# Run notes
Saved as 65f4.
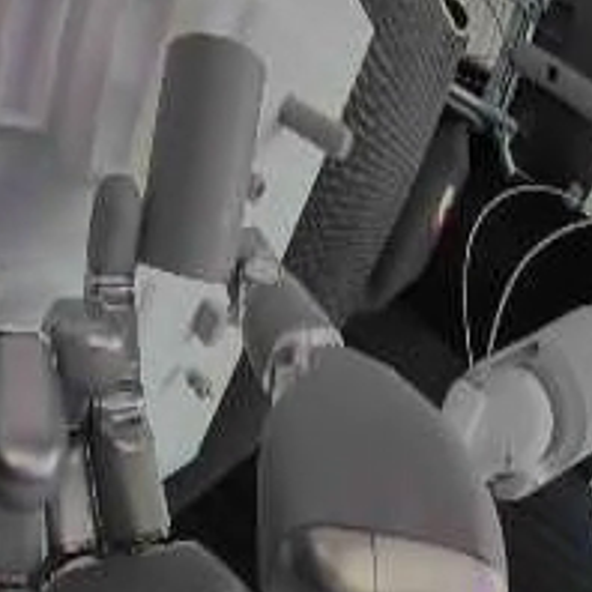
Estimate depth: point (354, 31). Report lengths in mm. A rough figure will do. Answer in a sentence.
I'd estimate 281 mm.

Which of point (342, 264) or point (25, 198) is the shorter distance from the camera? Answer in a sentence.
Point (25, 198) is closer to the camera.

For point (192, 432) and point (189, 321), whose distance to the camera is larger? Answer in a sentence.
The more distant is point (192, 432).

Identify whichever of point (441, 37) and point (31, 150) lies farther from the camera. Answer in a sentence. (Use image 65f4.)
Point (441, 37) is deeper.

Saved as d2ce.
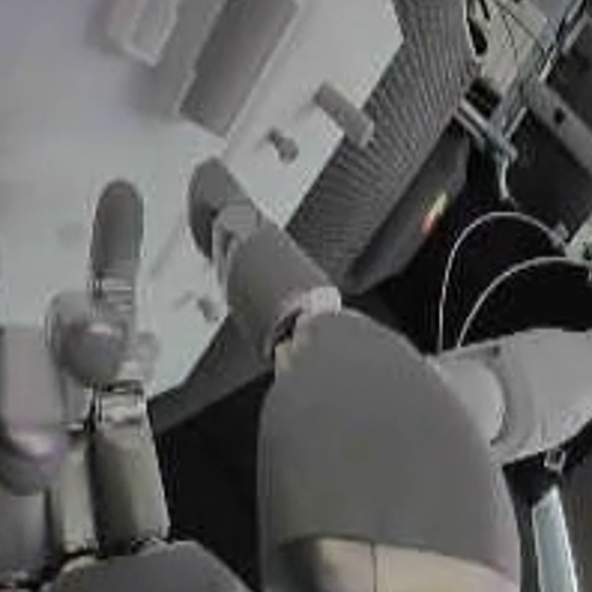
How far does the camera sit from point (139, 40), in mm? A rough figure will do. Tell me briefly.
About 137 mm from the camera.

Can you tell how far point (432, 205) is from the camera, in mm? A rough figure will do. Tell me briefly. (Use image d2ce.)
Looks like 1734 mm.

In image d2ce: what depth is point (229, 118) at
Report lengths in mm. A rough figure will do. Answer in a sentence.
I'd estimate 171 mm.

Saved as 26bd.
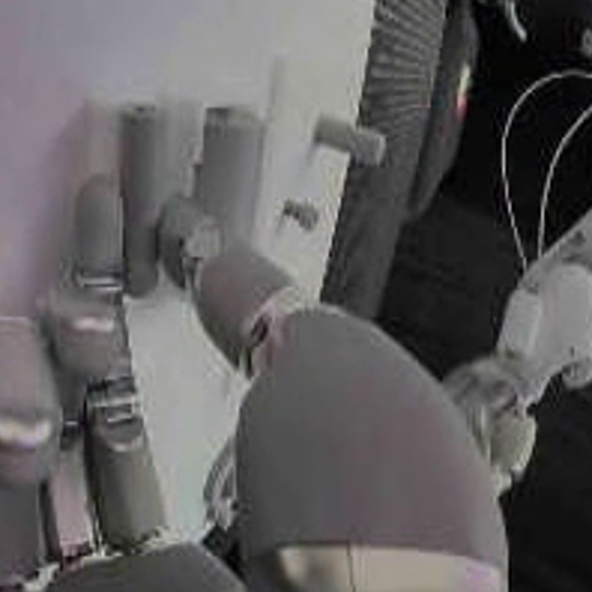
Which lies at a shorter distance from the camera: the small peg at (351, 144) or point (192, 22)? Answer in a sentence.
Point (192, 22) is nearer.

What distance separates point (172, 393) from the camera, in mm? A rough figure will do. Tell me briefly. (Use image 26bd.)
Depth: 210 mm.

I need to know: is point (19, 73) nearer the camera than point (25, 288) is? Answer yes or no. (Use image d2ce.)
Yes.

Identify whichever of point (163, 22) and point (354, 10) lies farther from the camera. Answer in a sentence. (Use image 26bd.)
The farther one is point (354, 10).

